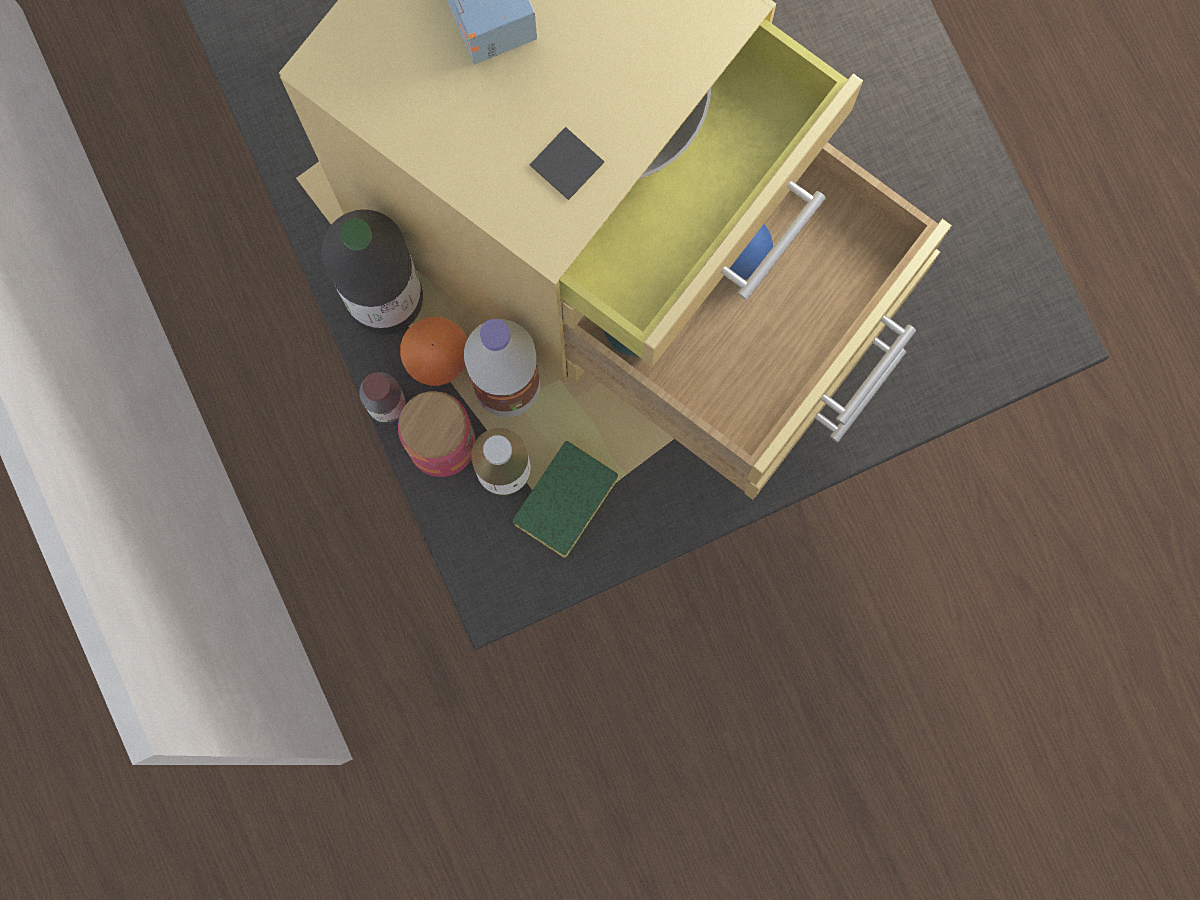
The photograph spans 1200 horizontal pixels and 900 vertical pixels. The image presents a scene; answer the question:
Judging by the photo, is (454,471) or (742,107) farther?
(454,471)

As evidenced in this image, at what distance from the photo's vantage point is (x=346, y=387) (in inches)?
136.57

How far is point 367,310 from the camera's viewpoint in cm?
240.0

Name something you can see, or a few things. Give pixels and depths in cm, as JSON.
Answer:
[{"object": "bottle", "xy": [501, 461], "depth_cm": 234.9}]

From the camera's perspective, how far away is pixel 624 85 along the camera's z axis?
2039mm

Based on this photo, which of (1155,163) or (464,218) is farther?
(1155,163)

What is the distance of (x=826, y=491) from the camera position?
11.307 feet

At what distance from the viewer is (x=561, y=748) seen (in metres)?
3.390

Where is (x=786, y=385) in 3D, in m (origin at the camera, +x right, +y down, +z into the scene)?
(0.195, -0.067, 2.309)

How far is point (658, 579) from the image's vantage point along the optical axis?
3.427 meters

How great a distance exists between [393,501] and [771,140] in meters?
1.447

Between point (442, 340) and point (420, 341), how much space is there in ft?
0.080

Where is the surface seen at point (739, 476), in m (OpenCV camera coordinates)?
(0.147, 0.028, 2.331)

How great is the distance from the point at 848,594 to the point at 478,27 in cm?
164.9

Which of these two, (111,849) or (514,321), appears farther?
(111,849)

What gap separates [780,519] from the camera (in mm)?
3440

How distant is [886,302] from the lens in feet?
7.307

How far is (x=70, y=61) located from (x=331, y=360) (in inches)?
25.46
